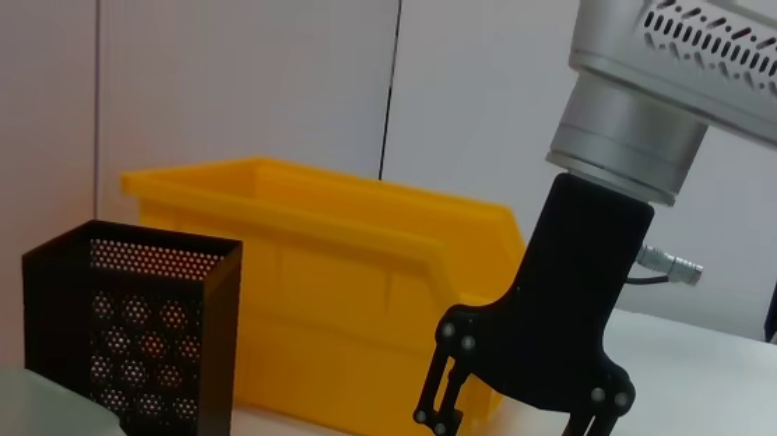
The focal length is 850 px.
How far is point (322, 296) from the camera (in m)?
0.442
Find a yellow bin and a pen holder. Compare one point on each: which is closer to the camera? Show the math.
Yellow bin: pixel (355, 264), depth ≈ 42.9 cm
Pen holder: pixel (132, 306), depth ≈ 34.0 cm
Comparison: 34.0 < 42.9
Closer to the camera: pen holder
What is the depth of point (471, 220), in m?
0.536
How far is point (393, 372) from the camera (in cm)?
44.4
